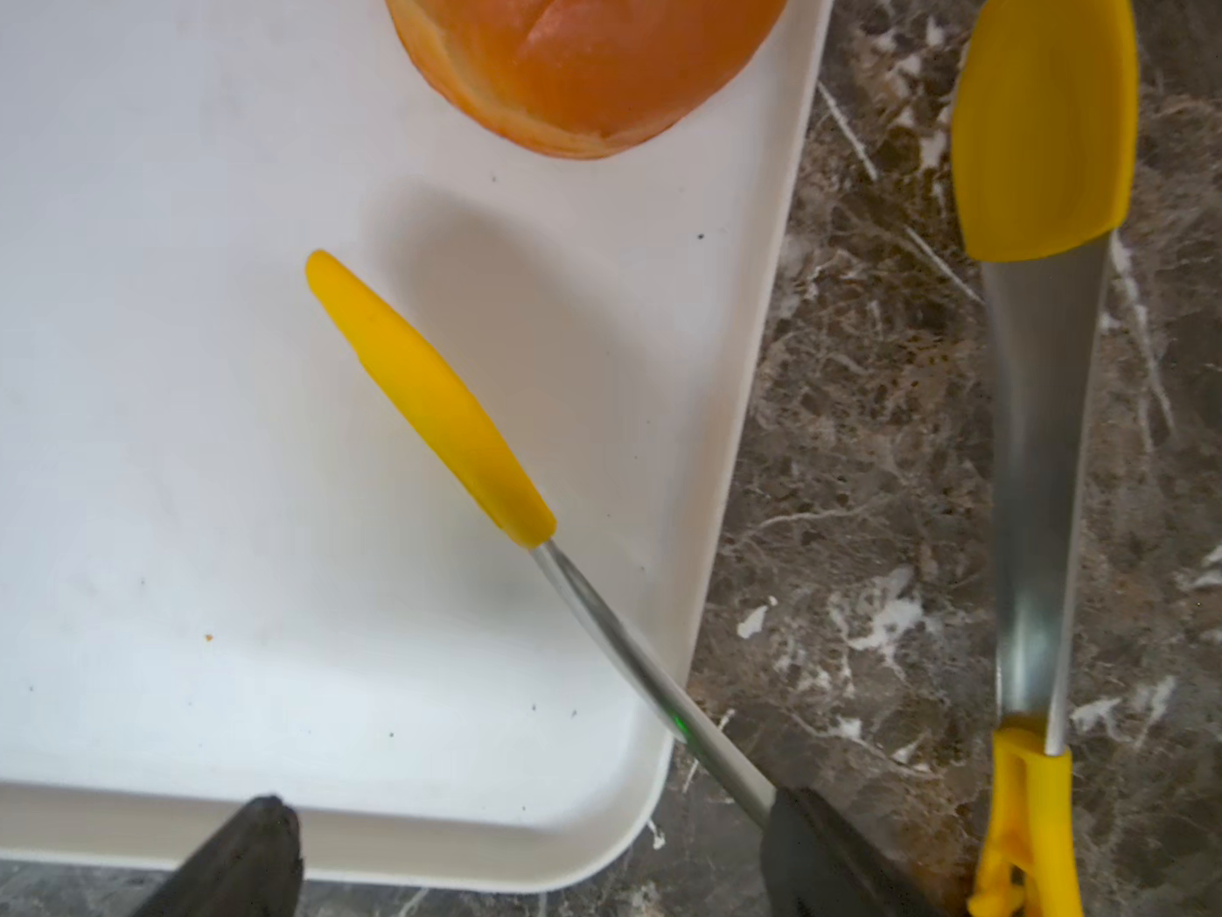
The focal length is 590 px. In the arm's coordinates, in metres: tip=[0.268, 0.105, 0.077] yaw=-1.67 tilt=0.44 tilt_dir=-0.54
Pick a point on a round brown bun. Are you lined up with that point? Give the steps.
Round brown bun: pixel (586, 48)
Where the gripper would land: (489, 673)
Offset right in the image ≈ 0.014 m
Offset up in the image ≈ 0.129 m
Image right, in the arm's axes = (cos(yaw), sin(yaw)) = (cos(-1.67), sin(-1.67)) = (-0.099, -0.995)
Image up, in the arm's axes = (-sin(yaw), cos(yaw)) = (0.995, -0.099)
Move = offset right × image right + offset up × image up = 0.014 × (-0.099, -0.995) + 0.129 × (0.995, -0.099) = (0.127, -0.027) m
Goal = tip + move = (0.268, 0.105) + (0.127, -0.027) = (0.395, 0.078) m
Length of the move = √(0.127² + (-0.027)²) = 0.130 m
Lined up (within 0.02 m)? 0.130 ≥ 0.02, so no
